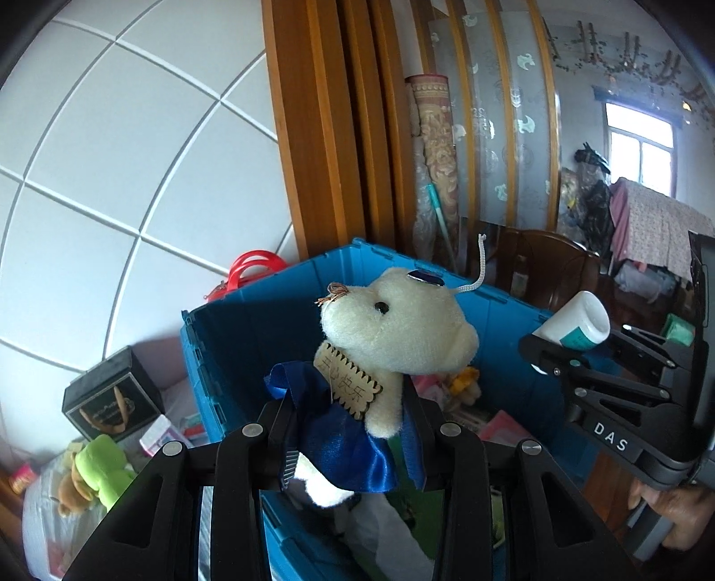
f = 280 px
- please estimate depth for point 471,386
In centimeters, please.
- 41.3 centimeters
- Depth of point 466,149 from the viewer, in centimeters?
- 112.1 centimeters
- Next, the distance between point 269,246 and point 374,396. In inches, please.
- 31.5 inches
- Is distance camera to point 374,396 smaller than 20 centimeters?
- yep
